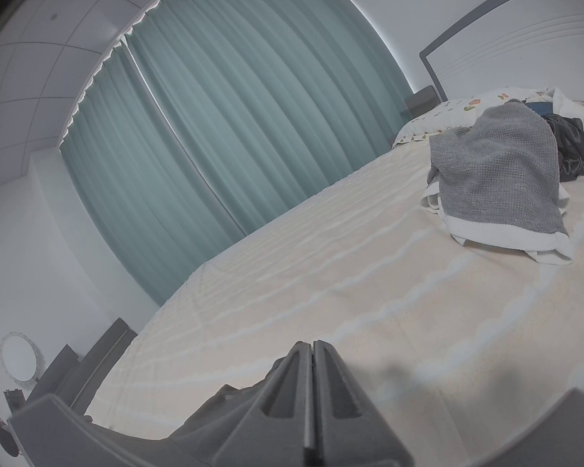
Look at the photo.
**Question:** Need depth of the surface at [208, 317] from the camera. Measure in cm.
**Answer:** 42.3 cm

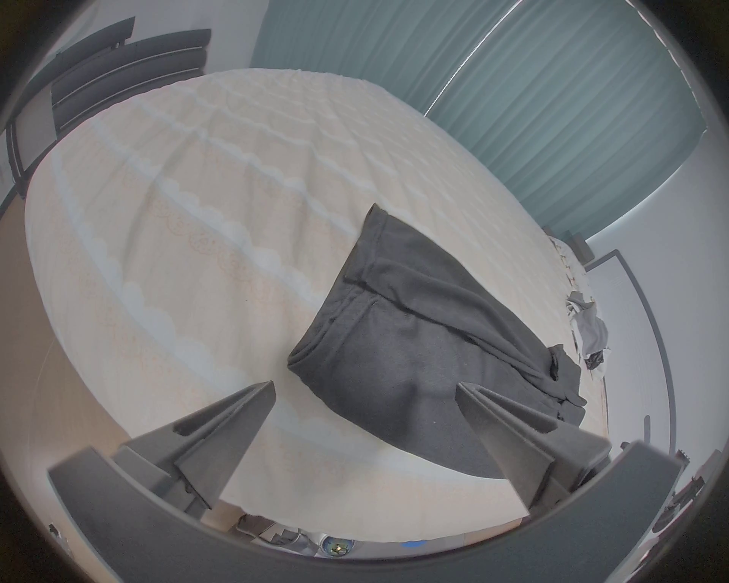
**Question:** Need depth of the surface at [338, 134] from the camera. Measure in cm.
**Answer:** 25.2 cm

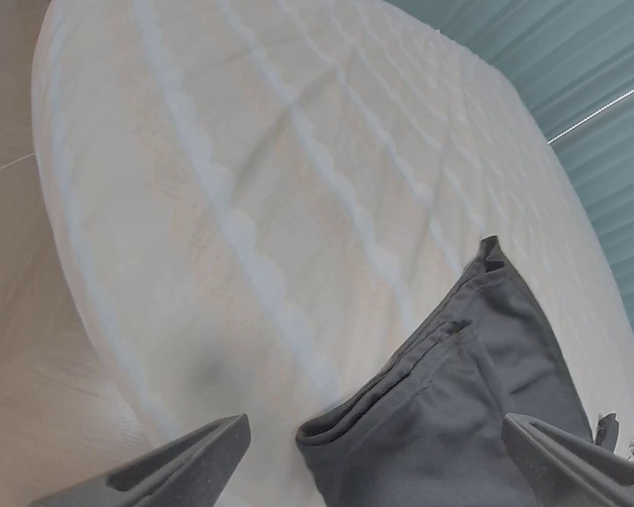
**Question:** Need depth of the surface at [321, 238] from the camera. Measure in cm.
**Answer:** 16.0 cm

